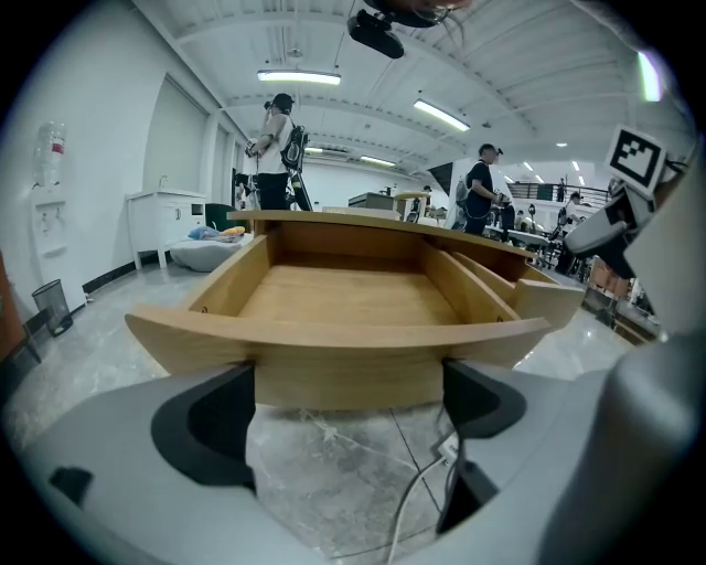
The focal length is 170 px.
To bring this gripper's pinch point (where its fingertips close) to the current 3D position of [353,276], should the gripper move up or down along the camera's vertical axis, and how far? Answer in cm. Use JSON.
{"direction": "up", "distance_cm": 6.2}

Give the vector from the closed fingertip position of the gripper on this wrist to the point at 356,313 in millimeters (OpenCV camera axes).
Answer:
(-2, -9, 111)

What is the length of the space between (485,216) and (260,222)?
229.8 cm

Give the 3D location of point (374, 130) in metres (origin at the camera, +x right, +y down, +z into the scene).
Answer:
(0.580, -3.905, 3.429)

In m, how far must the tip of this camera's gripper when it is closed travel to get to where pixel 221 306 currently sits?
0.151

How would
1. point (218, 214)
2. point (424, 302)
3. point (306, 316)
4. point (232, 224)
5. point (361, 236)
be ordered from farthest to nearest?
point (232, 224) > point (218, 214) > point (361, 236) > point (424, 302) > point (306, 316)

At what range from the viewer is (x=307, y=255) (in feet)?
1.182

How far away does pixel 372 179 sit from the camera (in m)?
5.482

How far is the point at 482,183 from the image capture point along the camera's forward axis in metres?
1.418

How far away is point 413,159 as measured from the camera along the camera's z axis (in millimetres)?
4578

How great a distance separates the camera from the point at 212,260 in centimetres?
116.8

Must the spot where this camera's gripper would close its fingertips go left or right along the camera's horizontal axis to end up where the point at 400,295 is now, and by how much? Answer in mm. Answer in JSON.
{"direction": "right", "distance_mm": 73}

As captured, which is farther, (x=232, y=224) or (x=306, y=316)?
(x=232, y=224)

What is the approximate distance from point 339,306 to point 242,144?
586.5 centimetres

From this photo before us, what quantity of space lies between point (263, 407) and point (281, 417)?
59mm

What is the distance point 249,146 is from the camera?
1.082 m

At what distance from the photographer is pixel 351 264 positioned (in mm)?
347

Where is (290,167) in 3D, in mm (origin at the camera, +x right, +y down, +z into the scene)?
(-538, -1003, 1248)

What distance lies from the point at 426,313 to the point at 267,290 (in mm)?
242

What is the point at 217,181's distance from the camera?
2898mm

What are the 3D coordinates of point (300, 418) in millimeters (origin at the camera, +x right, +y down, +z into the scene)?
(-126, 338, 331)

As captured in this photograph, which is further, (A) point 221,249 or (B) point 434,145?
(B) point 434,145

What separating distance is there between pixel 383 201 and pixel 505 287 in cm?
168.1

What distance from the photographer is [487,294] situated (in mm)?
176

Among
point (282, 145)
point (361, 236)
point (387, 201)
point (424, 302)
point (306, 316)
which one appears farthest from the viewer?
point (387, 201)

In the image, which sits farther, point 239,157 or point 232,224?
point 239,157

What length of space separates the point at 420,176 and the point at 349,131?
134.24 inches
